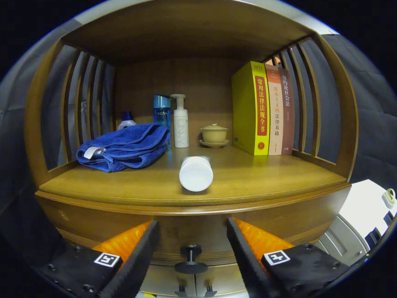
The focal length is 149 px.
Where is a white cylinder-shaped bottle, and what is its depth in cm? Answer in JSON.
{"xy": [195, 173], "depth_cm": 16.1}
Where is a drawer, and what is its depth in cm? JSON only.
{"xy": [195, 231], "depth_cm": 14.4}
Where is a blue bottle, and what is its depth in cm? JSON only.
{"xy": [162, 112], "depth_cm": 39.5}
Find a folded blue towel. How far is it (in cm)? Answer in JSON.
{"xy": [123, 146], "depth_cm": 24.5}
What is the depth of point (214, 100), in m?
0.448
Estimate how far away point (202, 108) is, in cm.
45.6
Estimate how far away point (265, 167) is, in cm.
24.6
